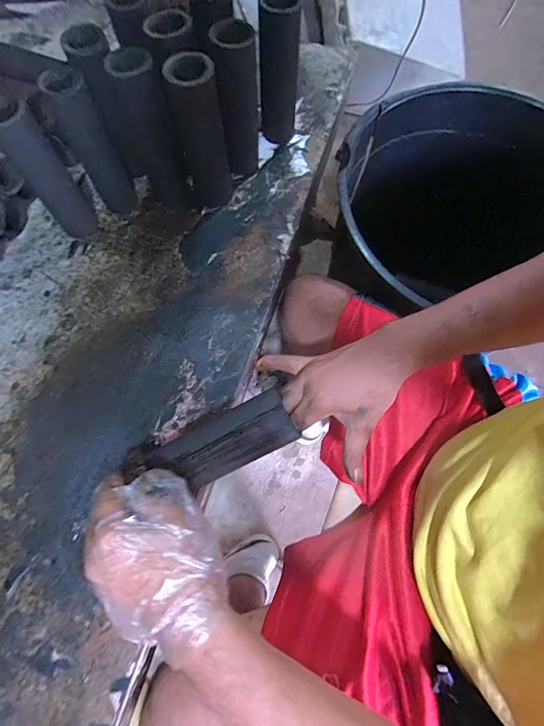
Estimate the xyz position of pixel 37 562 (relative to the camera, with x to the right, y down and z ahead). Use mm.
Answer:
(-243, 207, 396)

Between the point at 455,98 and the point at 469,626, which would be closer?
the point at 469,626

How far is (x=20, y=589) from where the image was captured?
38.6 centimetres

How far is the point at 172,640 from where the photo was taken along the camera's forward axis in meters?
0.264

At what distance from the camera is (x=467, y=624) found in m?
0.324

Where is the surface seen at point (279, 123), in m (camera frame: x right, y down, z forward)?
(0.011, -0.378, 0.600)

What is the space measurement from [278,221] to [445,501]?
1.364 ft

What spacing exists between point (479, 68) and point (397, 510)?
138.8 centimetres

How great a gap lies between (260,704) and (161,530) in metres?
0.130

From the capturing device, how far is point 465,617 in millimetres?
326

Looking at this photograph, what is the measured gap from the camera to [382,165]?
756 mm

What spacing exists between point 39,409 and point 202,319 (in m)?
0.221

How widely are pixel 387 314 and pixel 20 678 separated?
56.2 centimetres

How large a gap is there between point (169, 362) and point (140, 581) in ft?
0.849

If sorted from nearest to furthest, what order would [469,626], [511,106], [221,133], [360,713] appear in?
1. [360,713]
2. [469,626]
3. [221,133]
4. [511,106]

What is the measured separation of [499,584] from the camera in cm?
29.1

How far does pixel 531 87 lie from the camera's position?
119.5 centimetres

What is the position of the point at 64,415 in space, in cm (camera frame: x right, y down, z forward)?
(-24.7, 6.2, 45.4)

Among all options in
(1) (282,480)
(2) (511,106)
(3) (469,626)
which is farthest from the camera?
(1) (282,480)

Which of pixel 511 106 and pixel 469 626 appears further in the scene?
pixel 511 106

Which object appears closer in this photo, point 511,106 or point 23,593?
point 23,593

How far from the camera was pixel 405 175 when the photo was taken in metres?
0.780

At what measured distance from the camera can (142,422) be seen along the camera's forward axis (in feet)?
1.481
